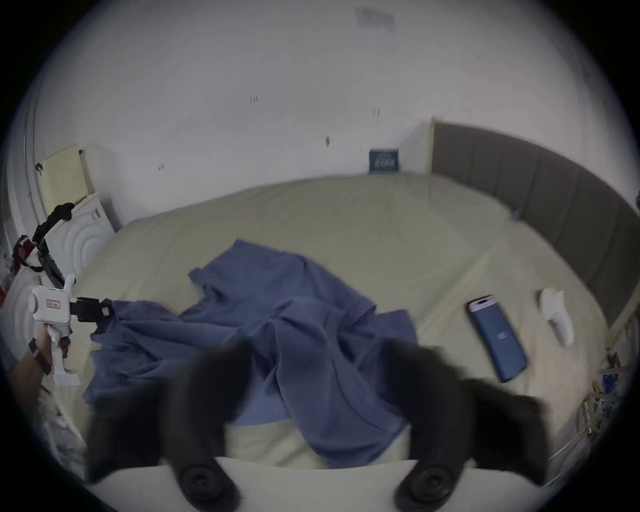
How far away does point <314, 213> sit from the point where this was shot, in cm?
Its depth is about 53.0 centimetres.
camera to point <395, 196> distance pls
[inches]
22.8 inches, roughly.
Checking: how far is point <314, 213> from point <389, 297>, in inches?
Estimated: 13.3 inches.
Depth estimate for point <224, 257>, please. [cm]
About 38.5 centimetres.
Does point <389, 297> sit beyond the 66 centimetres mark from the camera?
No
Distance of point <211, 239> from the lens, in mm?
Point <211, 239> sits about 480 millimetres away.
